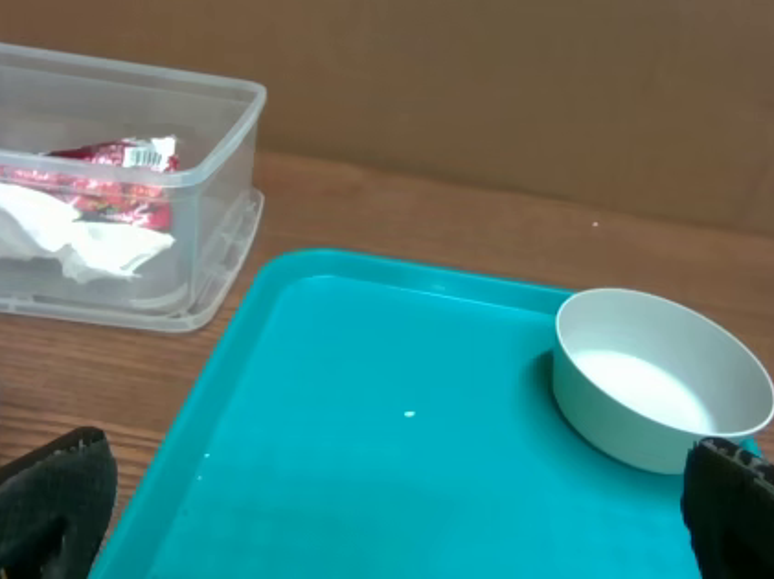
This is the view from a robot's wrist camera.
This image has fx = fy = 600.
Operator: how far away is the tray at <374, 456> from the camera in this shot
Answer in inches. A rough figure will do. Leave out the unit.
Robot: 12
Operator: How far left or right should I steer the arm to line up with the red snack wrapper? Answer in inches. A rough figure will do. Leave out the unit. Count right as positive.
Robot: -6
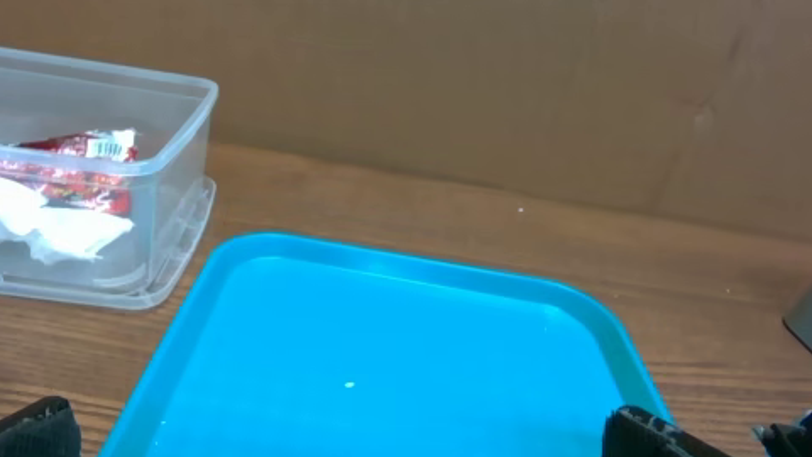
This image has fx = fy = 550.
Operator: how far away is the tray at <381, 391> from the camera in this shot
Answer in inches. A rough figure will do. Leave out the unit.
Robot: 13
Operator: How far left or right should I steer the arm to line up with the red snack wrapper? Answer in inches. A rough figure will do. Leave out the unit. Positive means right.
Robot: -6
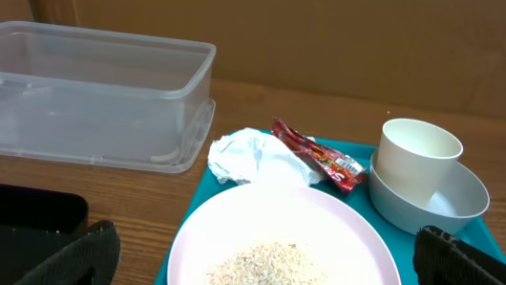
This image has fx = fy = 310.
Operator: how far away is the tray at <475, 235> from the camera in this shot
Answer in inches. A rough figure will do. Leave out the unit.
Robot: 12
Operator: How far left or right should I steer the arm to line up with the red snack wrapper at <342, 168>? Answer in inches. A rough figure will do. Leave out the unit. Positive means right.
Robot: +3
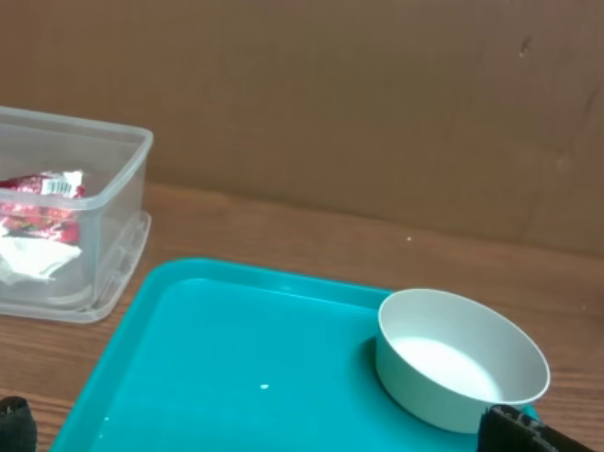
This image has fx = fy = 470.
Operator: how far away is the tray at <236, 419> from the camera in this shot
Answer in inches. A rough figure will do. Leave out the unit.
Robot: 12
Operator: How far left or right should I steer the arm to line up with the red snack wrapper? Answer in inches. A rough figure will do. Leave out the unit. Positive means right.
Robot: -6
